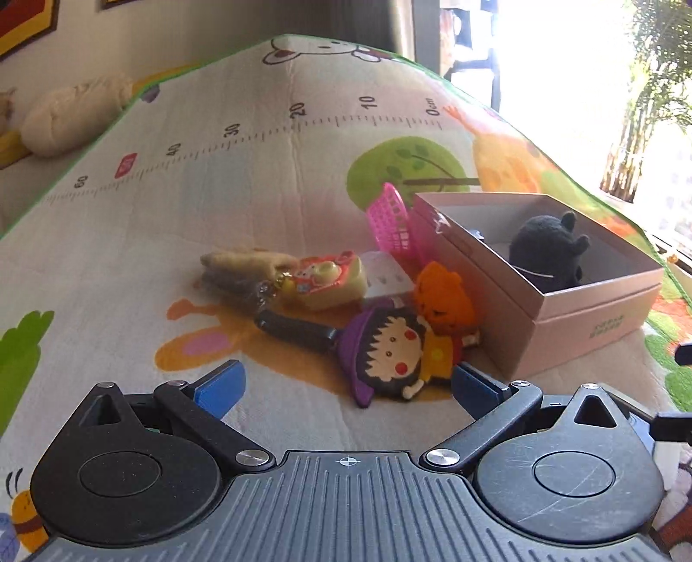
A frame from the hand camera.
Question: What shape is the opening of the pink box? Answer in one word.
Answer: Rectangular

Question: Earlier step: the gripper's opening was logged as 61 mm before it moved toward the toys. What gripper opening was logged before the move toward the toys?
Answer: The logged gripper opening was 61 mm.

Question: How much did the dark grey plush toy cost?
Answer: Can't tell from the photo.

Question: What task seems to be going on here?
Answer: The gripper seems to be picking up small toys and putting them in the box.

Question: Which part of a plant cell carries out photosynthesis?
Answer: The chloroplast

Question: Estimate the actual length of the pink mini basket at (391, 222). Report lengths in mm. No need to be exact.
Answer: 66

